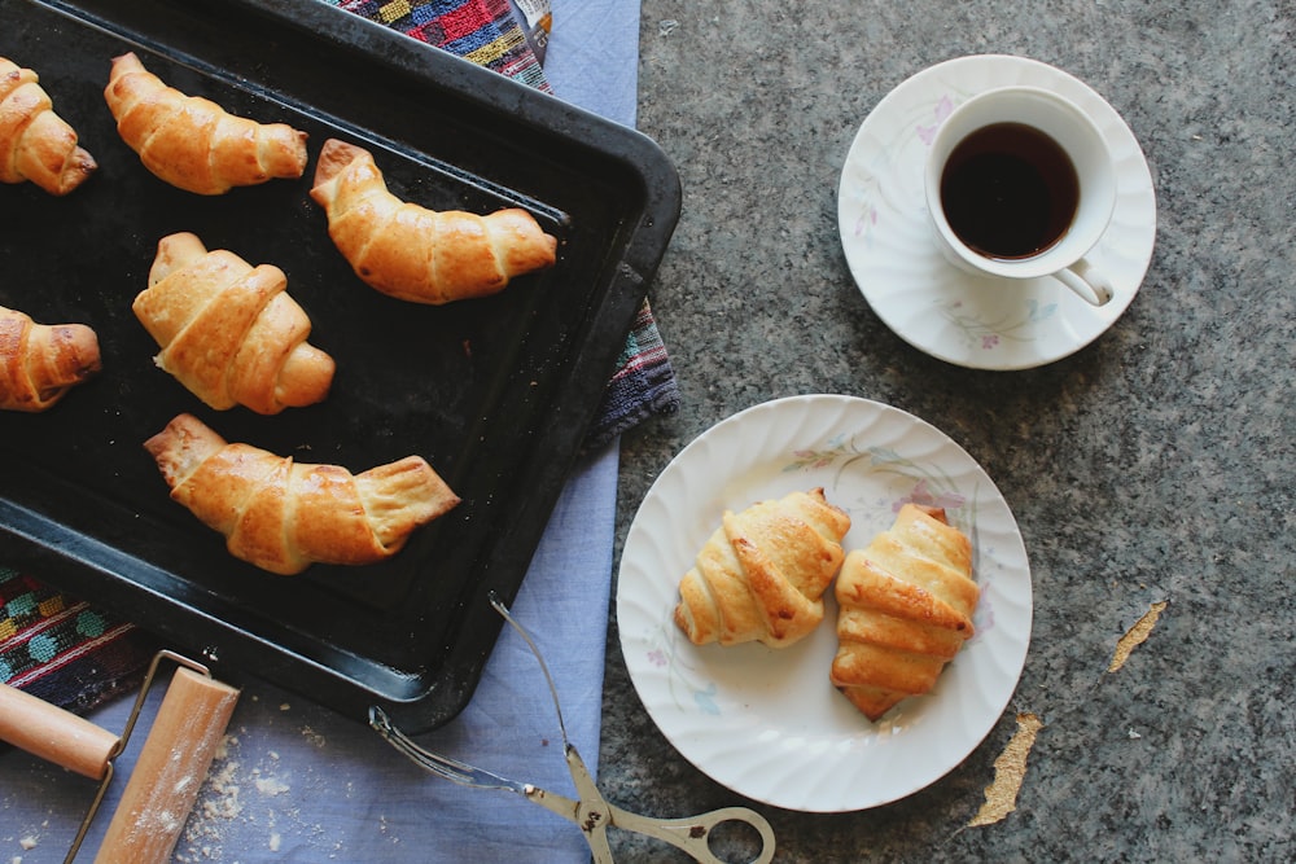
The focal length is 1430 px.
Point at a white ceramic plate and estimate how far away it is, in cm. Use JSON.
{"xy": [792, 687], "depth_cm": 65.9}
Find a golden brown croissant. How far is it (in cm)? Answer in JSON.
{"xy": [294, 500], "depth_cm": 62.1}
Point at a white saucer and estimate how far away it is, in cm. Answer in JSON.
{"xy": [946, 288], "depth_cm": 65.3}
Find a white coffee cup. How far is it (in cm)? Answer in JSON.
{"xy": [1023, 188], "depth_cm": 64.3}
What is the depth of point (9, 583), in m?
0.653
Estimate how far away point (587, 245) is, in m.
0.652
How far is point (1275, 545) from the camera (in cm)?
67.9
